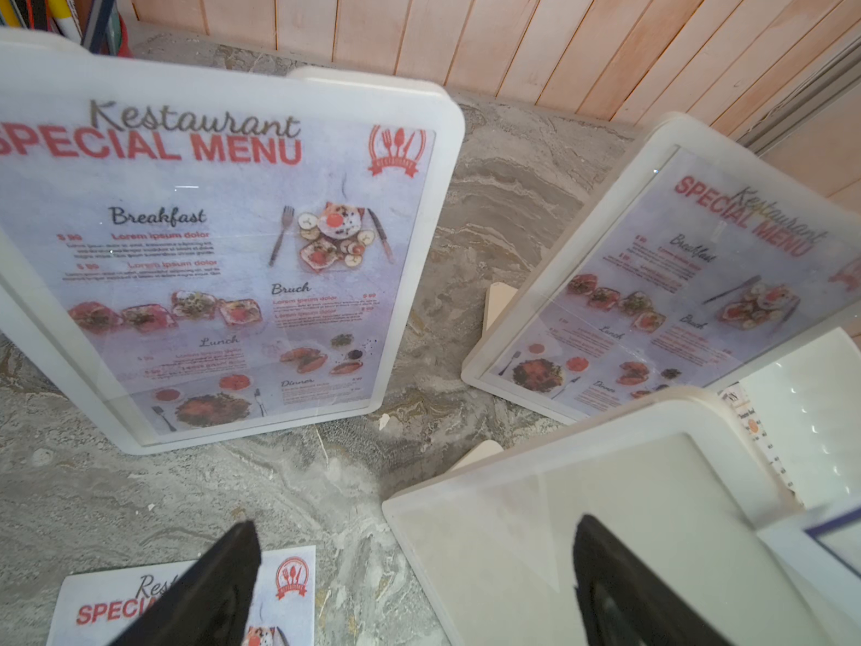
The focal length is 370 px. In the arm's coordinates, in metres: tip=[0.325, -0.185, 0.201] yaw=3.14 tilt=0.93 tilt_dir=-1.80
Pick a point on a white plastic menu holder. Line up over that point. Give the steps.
White plastic menu holder: at (181, 223)
Spot straight below the gripper: (340, 515)
Error right in the image ≈ -0.078 m
Error up in the image ≈ 0.090 m
Image right, in the arm's axes = (cos(yaw), sin(yaw)) = (cos(3.14), sin(3.14)) = (-1.000, 0.002)
Image up, in the arm's axes = (-sin(yaw), cos(yaw)) = (-0.002, -1.000)
Move = error right × image right + error up × image up = -0.078 × (-1.000, 0.002) + 0.090 × (-0.002, -1.000) = (0.078, -0.090) m
Goal = tip + move = (0.325, -0.185) + (0.078, -0.090) = (0.403, -0.275) m
Distance to move = √(0.078² + (-0.090)²) = 0.119 m
Lined up before the move (within 0.02 m)? 0.119 ≥ 0.02, so no
